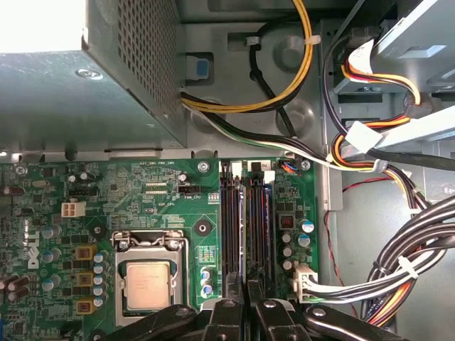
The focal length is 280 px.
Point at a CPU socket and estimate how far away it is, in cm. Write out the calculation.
Location: (151, 259)
Endpoints: (115, 278), (182, 275)
Span in the image = √((182 - 115)² + (278 - 275)²) = 67 px
Real span ≈ 4.6 cm
Distance from the camera = focal length · real span / span in the image = 280 · 4.6 / 67 = 19.2 cm
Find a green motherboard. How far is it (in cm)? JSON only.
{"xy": [109, 241], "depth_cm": 19.7}
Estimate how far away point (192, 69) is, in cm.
21.6
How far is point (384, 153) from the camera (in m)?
0.139
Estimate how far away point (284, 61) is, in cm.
21.6
